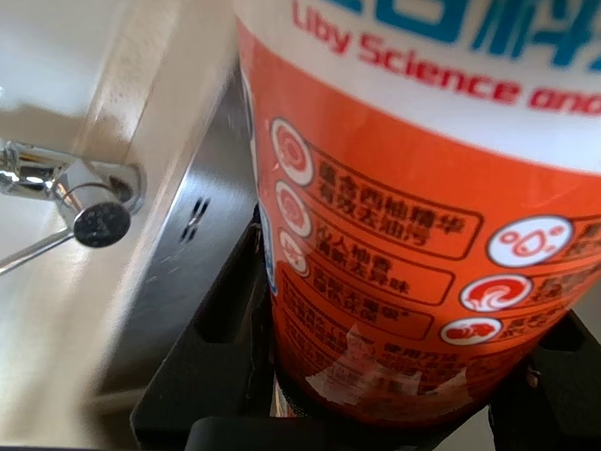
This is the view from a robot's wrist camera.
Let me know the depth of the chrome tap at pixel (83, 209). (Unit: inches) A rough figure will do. 14 in
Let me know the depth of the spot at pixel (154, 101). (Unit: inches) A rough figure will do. 18 in
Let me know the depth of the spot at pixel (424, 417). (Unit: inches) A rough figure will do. 3 in
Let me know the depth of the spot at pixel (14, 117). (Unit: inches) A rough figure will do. 16 in
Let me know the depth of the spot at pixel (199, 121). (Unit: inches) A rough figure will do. 16 in
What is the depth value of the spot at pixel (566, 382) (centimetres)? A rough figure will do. 6 cm
